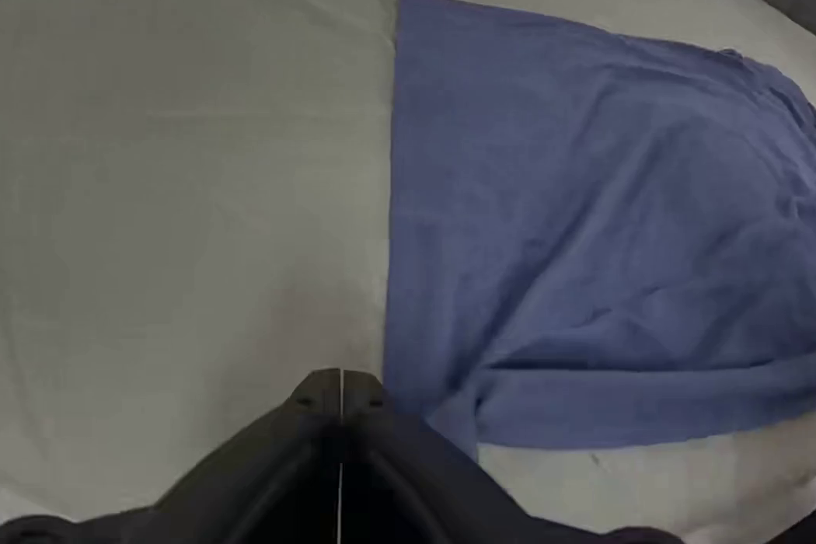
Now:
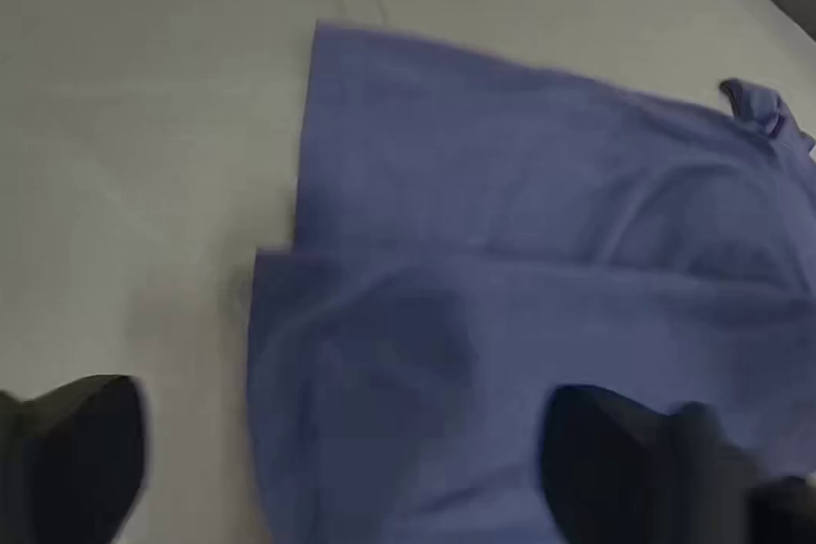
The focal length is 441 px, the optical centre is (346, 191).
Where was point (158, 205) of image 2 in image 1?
[253, 197]
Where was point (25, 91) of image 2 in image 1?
[126, 117]
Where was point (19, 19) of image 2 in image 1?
[111, 63]
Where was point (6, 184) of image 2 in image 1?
[116, 186]
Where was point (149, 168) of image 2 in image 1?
[243, 170]
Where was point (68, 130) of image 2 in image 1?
[170, 144]
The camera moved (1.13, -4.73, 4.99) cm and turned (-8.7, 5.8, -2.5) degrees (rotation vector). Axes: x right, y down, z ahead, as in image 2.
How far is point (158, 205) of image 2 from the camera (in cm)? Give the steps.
In image 1: (253, 197)
Lens distortion: too large to triangulate
Estimated depth: about 21.2 cm
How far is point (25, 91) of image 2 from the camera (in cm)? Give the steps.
In image 1: (126, 117)
Lens distortion: too large to triangulate
Estimated depth: about 23.8 cm
